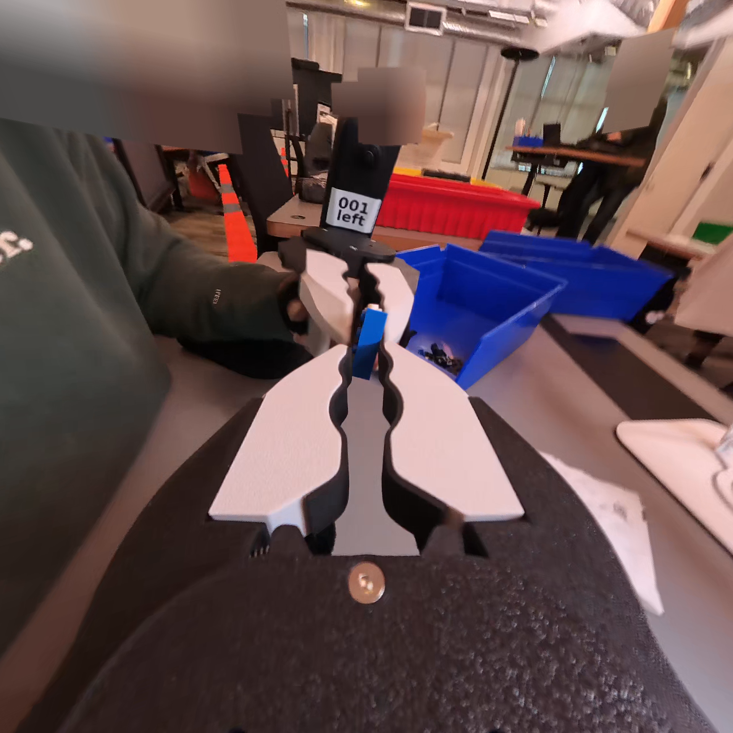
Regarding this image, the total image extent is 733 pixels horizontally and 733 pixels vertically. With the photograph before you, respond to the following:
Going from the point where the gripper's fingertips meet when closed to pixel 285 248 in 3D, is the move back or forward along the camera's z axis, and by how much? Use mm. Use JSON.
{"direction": "forward", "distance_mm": 55}

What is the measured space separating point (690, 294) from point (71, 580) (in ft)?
1.698

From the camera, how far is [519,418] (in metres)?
0.355

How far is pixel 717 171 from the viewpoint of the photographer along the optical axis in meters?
3.495

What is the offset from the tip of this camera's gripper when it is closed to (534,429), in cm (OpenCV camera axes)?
(18.7, 7.8, 19.8)

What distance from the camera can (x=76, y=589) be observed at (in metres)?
0.183

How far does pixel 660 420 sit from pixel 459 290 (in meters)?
0.340

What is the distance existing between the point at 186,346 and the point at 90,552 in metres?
0.235

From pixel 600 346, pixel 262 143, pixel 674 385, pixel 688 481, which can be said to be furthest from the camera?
pixel 262 143

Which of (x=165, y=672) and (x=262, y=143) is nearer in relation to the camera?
(x=165, y=672)

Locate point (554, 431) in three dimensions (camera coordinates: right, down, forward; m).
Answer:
(0.211, 0.072, 0.344)

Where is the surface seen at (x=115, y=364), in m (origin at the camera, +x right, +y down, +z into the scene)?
(-0.185, -0.002, 0.226)

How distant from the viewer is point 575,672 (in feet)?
0.133

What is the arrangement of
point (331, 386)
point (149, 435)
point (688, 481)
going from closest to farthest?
point (331, 386) < point (149, 435) < point (688, 481)

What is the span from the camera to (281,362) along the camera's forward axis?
0.364 metres

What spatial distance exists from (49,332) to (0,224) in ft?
0.196

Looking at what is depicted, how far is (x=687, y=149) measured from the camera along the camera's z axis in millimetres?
3845

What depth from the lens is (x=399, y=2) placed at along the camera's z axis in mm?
4930

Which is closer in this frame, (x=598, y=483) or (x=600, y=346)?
(x=598, y=483)

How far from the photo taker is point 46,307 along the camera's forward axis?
18.3 centimetres

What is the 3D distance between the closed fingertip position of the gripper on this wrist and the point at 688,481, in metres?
0.377

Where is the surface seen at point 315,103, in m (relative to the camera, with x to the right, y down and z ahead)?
(-0.594, -3.043, 3.555)

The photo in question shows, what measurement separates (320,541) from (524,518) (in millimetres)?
194

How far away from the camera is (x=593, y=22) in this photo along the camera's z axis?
3.888m

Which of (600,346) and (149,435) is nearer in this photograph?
(149,435)

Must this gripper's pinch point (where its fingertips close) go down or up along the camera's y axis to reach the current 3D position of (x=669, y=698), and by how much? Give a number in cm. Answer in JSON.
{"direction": "down", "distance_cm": 5.3}

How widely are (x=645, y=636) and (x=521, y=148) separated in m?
3.925
